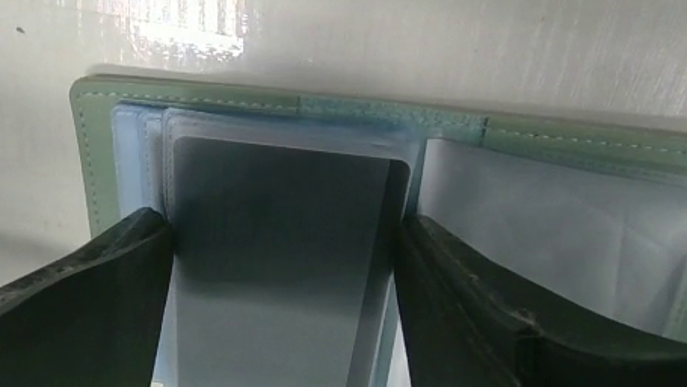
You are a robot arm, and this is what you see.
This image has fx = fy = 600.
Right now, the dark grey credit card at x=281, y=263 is 0.9 cm from the gripper tips.
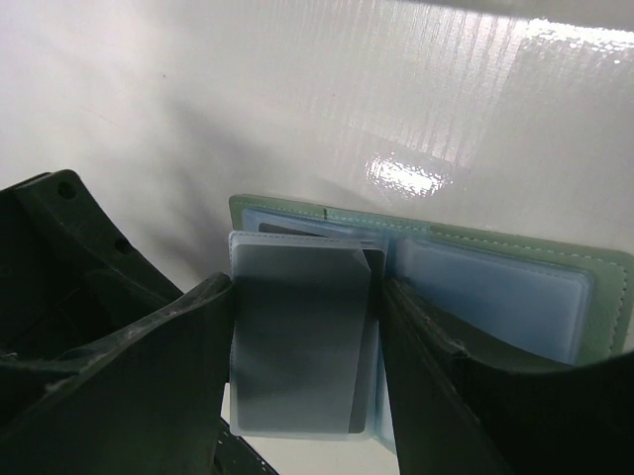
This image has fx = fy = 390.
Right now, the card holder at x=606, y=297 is 9.4 cm from the gripper tips.
